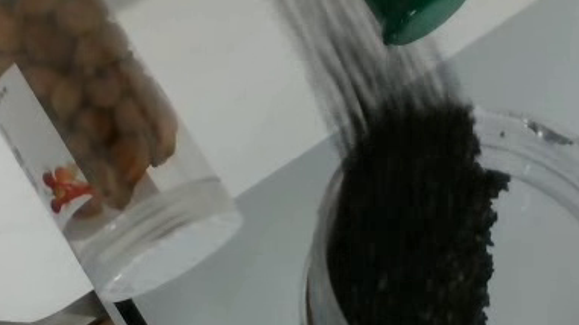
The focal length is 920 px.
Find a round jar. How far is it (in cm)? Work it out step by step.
Location: (91, 128)
Opposite edges: (23, 167), (156, 85)
Apparent span = √((156 − 23)² + (167 − 85)²) = 156 px
True span ≈ 6.0 cm
Distance from the camera = focal length × true span ÷ apparent span = 920 × 6.0 ÷ 156 = 35.4 cm
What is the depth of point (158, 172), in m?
0.341
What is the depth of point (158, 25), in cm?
44.5
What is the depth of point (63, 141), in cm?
33.8
